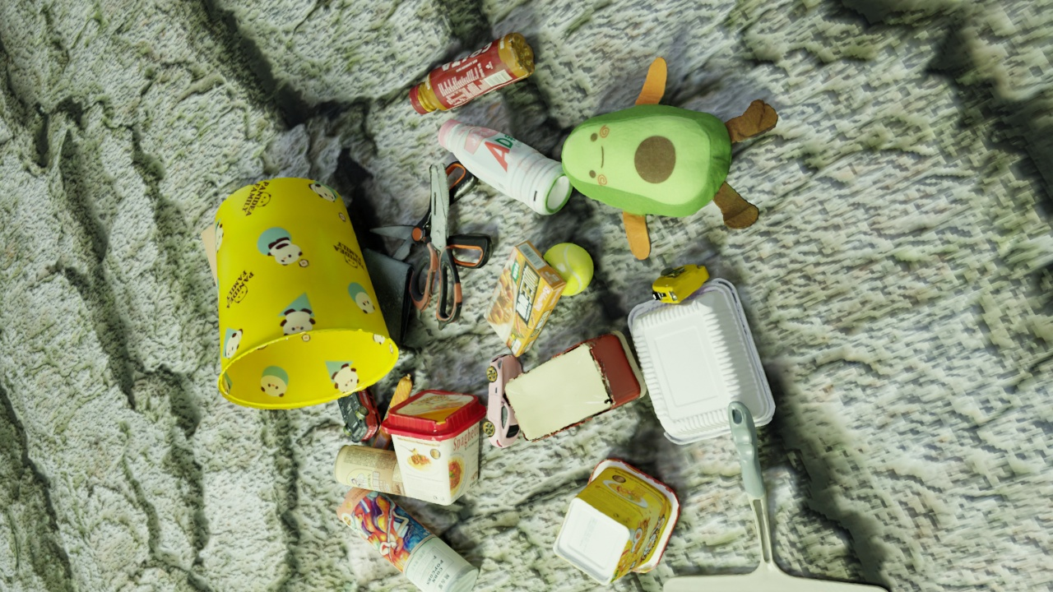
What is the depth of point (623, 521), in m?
0.82
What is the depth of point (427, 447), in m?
0.95
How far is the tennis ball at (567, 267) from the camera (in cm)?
92.6
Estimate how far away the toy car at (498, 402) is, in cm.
98.2
